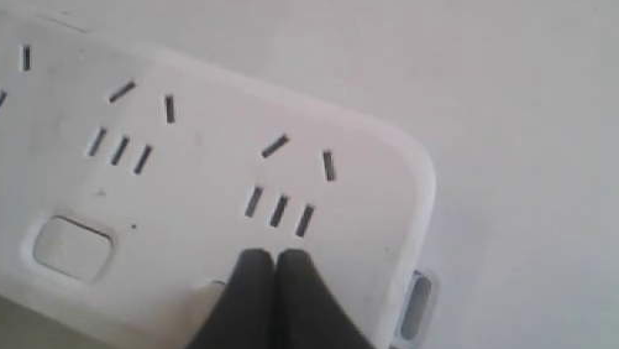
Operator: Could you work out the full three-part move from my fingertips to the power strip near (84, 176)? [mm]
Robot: 37 to the left / 23 up / 20 forward
